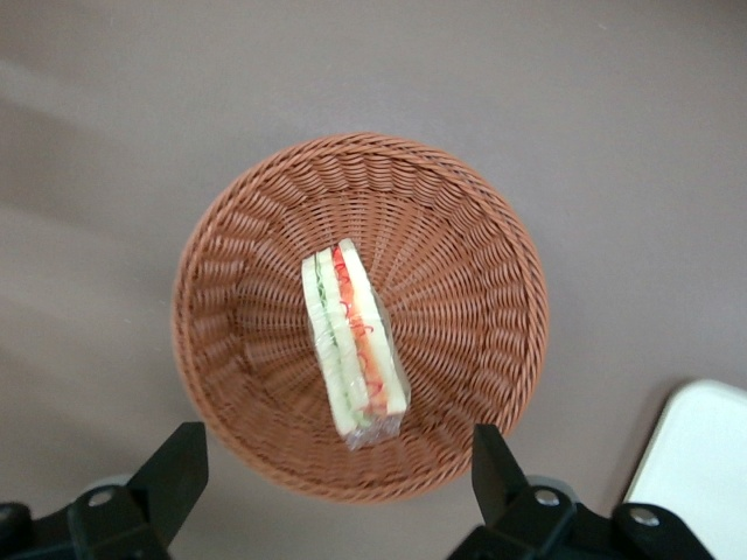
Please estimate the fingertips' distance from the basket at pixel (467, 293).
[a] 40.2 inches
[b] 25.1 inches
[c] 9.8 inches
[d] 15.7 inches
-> c
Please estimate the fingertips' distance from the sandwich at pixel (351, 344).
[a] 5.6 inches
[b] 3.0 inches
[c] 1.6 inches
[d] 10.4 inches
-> a
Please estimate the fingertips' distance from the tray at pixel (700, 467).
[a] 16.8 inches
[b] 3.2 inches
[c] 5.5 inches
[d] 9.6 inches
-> a
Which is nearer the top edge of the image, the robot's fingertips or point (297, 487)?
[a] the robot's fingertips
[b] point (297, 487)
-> a
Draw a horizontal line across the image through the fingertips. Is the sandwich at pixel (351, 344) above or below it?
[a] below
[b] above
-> b
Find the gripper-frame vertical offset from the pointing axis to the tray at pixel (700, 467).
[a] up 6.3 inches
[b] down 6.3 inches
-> b
